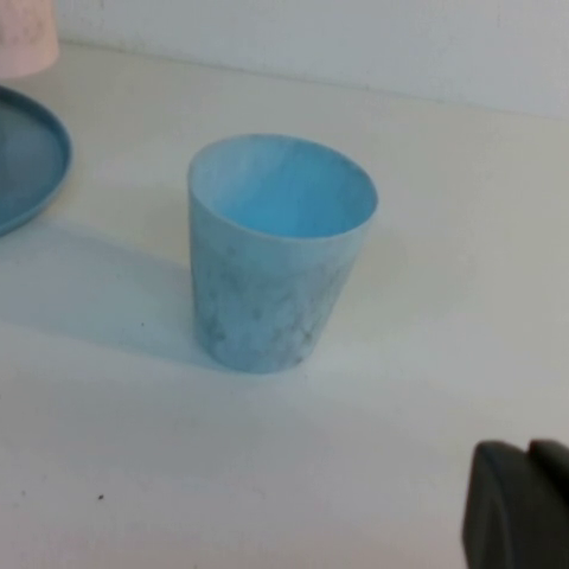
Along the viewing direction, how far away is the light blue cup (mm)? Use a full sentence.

The light blue cup sits 345 millimetres from the camera.

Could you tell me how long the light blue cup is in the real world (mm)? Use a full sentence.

End to end, the light blue cup spans about 107 millimetres.

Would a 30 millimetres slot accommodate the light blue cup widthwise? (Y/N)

N

